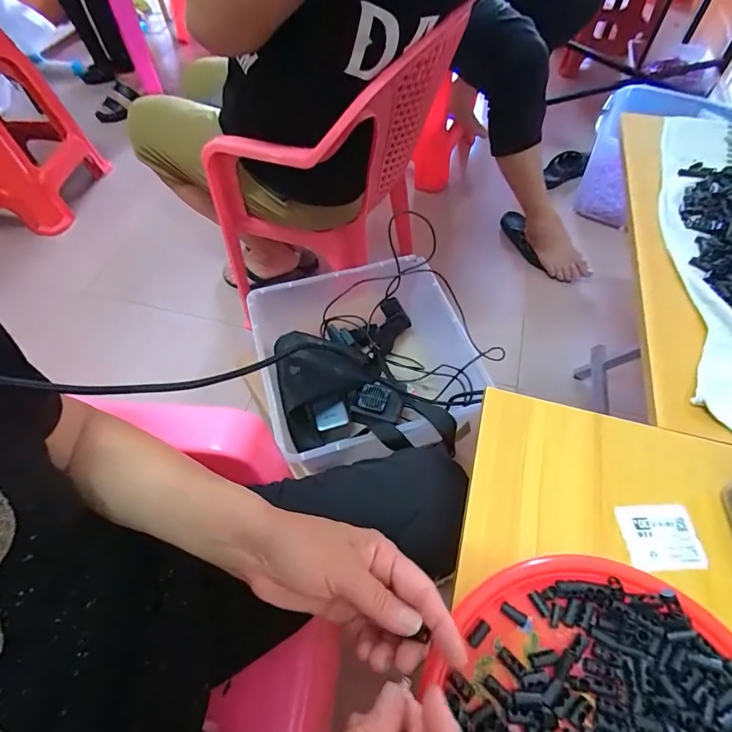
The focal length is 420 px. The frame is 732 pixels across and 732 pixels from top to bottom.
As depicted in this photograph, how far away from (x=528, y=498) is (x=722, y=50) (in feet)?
7.720

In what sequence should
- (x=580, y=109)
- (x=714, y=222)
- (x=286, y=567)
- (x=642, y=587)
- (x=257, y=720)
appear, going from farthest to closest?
(x=580, y=109)
(x=714, y=222)
(x=257, y=720)
(x=642, y=587)
(x=286, y=567)

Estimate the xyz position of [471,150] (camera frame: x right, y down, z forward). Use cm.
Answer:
(35.9, -73.6, 142.9)

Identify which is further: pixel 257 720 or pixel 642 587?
pixel 257 720

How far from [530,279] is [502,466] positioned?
0.986 m

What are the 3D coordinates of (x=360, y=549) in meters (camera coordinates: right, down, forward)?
(-0.003, 0.121, 0.275)

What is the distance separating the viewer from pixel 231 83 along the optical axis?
25.27 inches

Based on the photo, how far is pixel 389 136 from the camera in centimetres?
69.2

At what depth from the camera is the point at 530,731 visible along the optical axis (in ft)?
0.895

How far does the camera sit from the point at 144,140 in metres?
0.820

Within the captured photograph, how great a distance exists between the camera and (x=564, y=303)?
3.899 ft

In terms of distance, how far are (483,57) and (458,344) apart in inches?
27.91

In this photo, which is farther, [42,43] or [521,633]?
[42,43]

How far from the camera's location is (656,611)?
29.8 cm

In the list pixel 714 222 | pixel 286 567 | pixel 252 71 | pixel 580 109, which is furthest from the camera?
pixel 580 109

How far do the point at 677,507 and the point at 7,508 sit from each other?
1.577ft

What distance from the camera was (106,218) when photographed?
167.8cm

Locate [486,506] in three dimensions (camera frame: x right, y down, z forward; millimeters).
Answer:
(109, 126, 376)

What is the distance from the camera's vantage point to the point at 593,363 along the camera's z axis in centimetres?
93.4

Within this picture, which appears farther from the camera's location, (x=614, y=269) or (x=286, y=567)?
(x=614, y=269)

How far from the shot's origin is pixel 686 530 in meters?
0.344

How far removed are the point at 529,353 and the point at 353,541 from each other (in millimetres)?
1205

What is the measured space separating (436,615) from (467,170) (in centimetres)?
153.9
